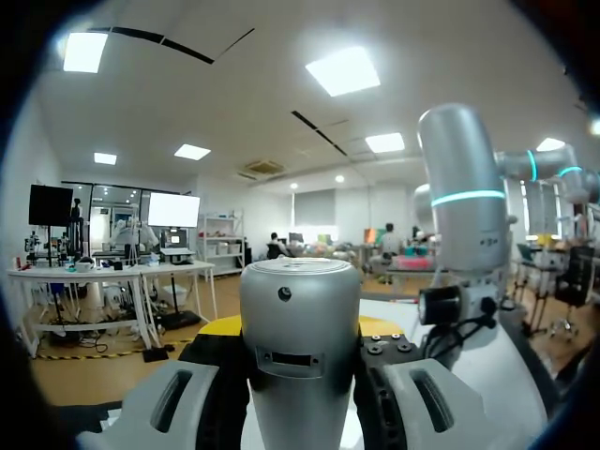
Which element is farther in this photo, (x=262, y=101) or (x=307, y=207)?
(x=307, y=207)

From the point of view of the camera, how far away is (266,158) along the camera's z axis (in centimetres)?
387.9

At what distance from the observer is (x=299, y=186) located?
549.5 cm

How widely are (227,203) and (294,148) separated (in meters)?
2.562

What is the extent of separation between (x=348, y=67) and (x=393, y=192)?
3941mm

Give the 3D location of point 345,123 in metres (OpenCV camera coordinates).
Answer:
(0.595, -1.589, 2.547)

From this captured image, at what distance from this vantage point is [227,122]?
2.392 m

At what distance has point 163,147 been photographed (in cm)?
273.9

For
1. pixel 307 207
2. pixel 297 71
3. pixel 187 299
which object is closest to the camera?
pixel 297 71

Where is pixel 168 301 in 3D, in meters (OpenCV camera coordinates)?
(-1.909, 0.970, 2.183)

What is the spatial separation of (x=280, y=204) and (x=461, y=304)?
20.336 feet

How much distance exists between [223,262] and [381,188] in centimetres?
455.4

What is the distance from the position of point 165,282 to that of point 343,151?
14.522 ft

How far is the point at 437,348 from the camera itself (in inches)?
6.32

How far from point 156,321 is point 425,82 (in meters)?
4.042

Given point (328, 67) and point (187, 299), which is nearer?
point (328, 67)

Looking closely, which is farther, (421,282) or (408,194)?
(408,194)

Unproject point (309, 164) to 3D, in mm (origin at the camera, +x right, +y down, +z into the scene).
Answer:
(117, -1524, 4299)

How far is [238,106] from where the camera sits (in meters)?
2.057

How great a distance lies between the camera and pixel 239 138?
2920mm

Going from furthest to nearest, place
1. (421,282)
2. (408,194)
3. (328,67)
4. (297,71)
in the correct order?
(408,194) → (421,282) → (297,71) → (328,67)

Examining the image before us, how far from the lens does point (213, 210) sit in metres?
4.691

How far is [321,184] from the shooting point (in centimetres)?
535.5
